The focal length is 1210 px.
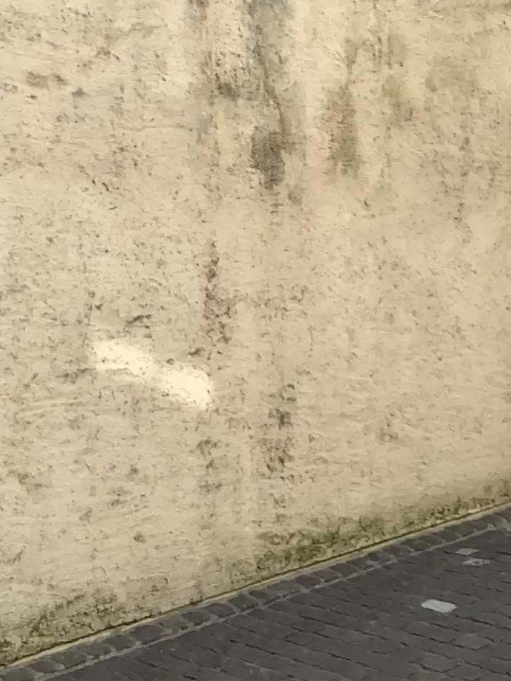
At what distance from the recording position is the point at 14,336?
3.97m

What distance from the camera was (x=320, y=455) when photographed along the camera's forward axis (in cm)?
491

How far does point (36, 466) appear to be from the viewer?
13.2 ft

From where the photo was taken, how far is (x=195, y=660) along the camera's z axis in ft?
12.9

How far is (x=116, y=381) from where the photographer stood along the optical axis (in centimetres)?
424

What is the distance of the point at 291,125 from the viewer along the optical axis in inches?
190

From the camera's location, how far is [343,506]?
500 cm

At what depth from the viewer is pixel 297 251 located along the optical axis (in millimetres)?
4825

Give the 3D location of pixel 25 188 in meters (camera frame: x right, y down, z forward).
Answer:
(-0.77, -0.51, 4.01)

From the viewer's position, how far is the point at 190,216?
4.47m

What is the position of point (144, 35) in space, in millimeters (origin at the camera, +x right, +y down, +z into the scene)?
(-404, -1114, 4352)

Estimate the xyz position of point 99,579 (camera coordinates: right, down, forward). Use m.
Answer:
(-0.53, 0.81, 4.17)
